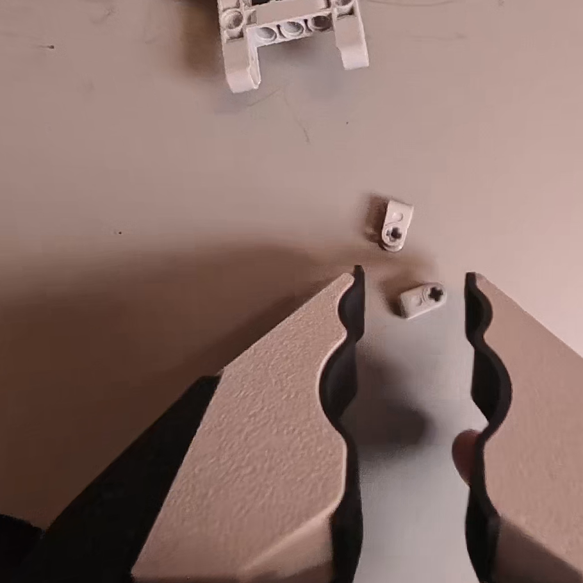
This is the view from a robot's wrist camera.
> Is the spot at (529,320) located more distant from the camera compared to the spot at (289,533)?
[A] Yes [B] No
A
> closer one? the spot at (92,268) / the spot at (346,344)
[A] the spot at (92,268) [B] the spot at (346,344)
B
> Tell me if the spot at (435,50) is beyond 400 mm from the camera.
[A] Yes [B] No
B
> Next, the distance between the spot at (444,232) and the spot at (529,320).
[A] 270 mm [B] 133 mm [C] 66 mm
C
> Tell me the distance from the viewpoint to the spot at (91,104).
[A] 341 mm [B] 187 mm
B
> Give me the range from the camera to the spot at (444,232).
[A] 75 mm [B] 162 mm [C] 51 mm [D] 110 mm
B
